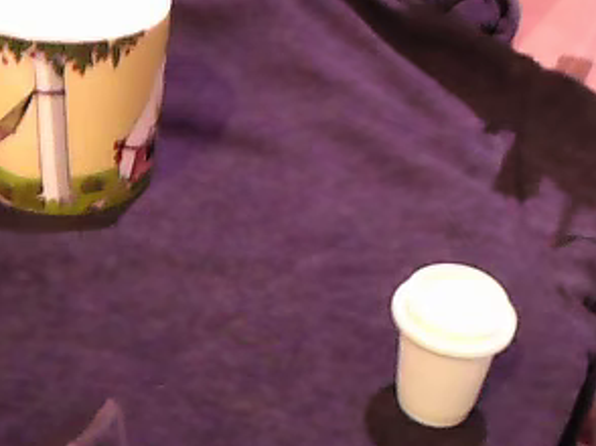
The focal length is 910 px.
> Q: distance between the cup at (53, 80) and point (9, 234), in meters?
~0.063 m.
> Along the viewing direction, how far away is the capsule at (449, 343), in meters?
~0.260 m.
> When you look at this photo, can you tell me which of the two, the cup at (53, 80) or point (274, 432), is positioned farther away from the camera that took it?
The cup at (53, 80).
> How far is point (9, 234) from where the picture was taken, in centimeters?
~34.5 cm.
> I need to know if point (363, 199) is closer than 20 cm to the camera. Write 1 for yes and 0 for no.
0
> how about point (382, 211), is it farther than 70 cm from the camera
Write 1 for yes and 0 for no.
0
